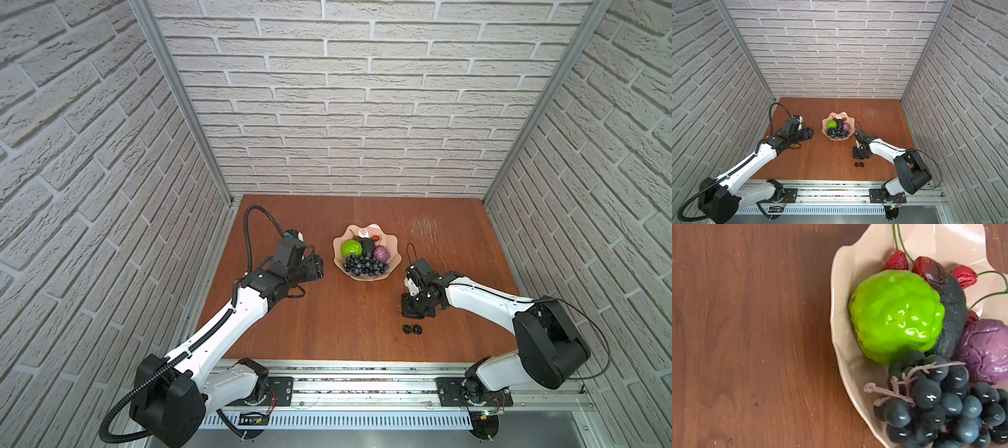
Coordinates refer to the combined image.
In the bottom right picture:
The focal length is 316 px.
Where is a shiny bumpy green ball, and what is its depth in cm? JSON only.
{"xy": [895, 317], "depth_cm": 25.8}
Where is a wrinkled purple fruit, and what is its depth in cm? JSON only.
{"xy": [990, 352], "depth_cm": 29.3}
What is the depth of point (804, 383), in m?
0.29
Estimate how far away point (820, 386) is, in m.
0.29
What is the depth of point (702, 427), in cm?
24.8
